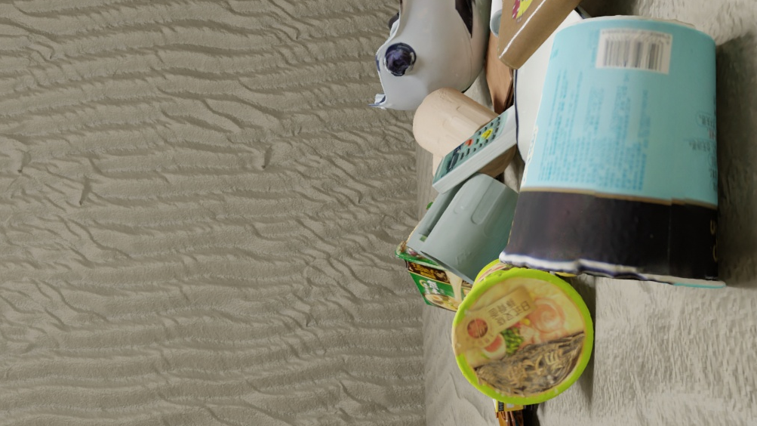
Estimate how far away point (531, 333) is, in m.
0.546
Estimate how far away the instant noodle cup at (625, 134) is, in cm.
34.6
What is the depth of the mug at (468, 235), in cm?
75.4
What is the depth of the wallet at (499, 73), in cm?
85.8
